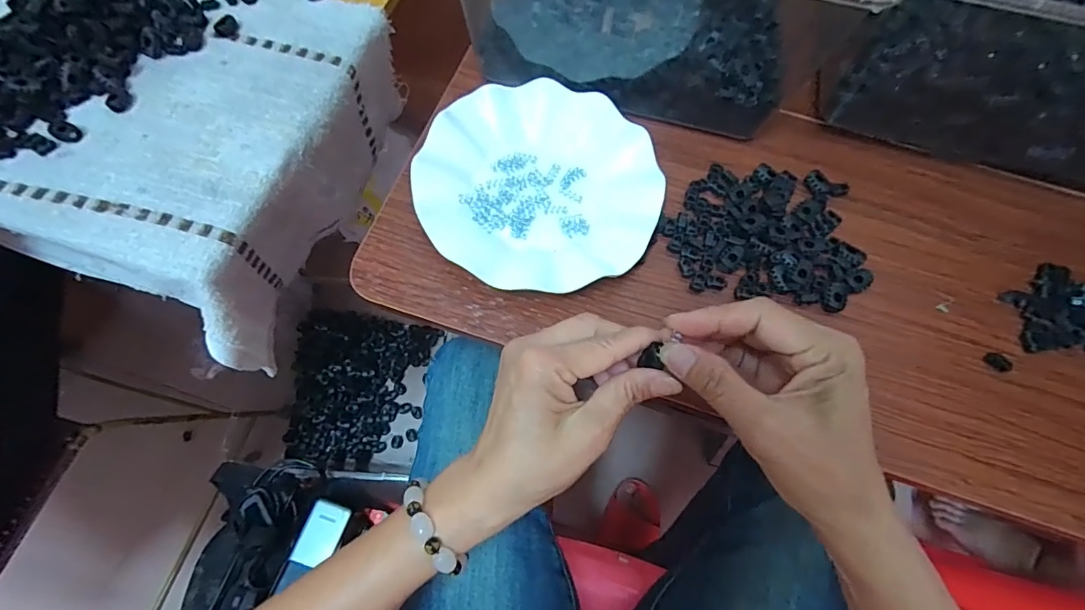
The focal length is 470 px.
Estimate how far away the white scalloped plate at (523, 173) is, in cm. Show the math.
Edges: (410, 186), (666, 186)
Physical size ≈ 19.9 cm
Size in pixels = 666 - 410 = 256 px
Depth = focal length × physical size / size in pixels = 470 × 19.9 / 256 = 36.5 cm
